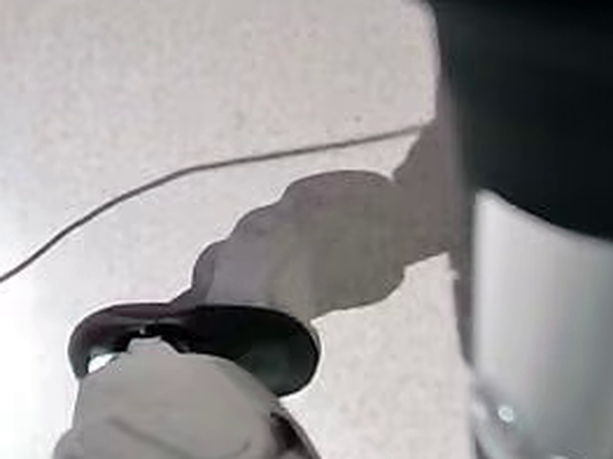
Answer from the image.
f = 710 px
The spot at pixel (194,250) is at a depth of 0.563m.
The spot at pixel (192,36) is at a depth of 0.574m.
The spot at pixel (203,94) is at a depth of 0.573m.
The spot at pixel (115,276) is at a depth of 0.544m.
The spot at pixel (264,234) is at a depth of 0.578m.
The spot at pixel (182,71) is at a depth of 0.571m.
